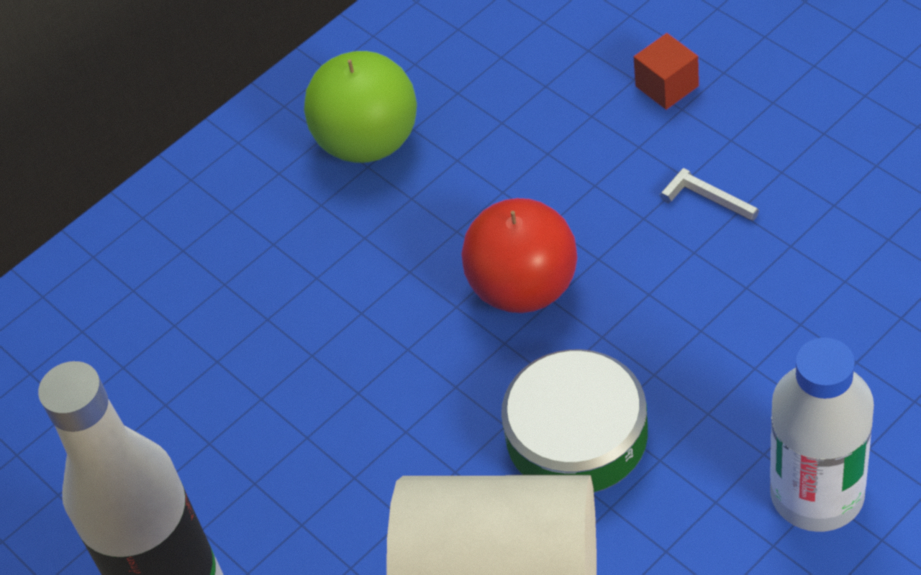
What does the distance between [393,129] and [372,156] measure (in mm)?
25

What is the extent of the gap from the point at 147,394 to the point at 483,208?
250 millimetres

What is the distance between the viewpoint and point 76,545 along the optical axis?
1.150 meters

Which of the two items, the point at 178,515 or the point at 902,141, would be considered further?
the point at 902,141

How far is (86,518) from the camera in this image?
0.988m

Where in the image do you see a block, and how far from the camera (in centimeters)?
[666, 70], 127.9 centimeters

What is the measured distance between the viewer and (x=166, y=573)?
3.386ft

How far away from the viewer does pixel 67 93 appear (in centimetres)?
174.8

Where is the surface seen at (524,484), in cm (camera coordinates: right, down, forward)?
(2.6, 7.9, 77.4)

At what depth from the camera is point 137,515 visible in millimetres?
987

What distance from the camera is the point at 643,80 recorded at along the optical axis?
1.299 m

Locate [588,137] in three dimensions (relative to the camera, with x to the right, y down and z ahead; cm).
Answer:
(8.6, -10.1, 129.3)

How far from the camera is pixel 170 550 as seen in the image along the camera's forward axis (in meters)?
1.021

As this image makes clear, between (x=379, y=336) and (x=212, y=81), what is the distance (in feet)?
2.404

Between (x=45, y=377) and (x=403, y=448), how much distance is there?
286mm

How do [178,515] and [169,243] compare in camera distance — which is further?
[169,243]

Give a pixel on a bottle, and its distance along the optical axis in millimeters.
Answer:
(121,484), 975 millimeters

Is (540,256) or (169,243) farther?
(169,243)

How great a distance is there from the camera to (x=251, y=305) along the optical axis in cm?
124.2
